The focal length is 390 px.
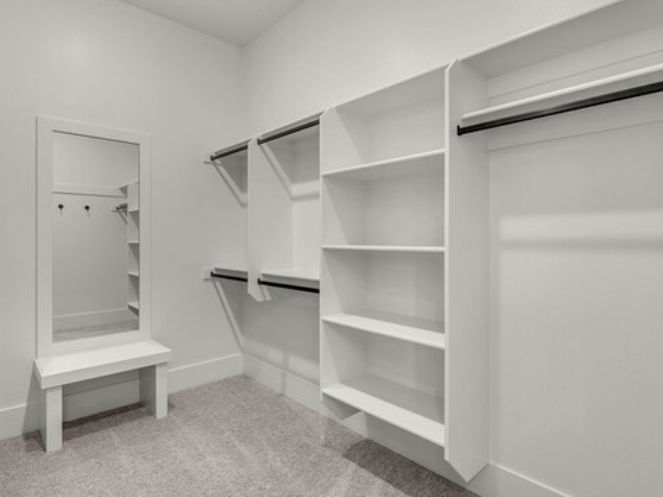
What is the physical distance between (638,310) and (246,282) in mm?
2363

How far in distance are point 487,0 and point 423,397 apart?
1945 mm

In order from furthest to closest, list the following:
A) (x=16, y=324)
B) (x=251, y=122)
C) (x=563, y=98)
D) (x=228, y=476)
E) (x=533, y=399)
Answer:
(x=251, y=122)
(x=16, y=324)
(x=228, y=476)
(x=533, y=399)
(x=563, y=98)

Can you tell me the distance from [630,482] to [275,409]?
203cm

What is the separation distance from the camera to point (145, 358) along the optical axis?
259 cm

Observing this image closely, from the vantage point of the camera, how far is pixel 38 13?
2484 millimetres

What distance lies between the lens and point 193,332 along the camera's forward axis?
10.5ft

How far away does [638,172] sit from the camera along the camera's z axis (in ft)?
4.61

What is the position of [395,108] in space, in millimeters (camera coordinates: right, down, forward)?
(354, -774, 2139)

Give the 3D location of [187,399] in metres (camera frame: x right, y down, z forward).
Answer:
(-1.08, 1.14, 2.96)

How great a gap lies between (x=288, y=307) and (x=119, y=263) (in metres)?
1.26

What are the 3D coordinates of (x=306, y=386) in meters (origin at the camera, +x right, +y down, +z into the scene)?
(-0.18, 0.99, 2.83)

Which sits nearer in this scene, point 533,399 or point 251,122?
point 533,399

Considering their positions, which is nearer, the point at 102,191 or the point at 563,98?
the point at 563,98

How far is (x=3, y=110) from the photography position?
2.39m

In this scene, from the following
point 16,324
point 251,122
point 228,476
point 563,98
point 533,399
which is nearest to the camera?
point 563,98

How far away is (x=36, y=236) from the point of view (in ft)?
8.25

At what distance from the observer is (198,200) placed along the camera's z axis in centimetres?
323

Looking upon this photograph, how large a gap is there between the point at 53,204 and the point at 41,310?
69 centimetres

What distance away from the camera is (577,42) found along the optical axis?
1462mm

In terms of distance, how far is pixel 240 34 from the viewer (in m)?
3.24

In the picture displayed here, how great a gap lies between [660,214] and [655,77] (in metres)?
0.46

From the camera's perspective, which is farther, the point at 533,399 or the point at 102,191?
the point at 102,191
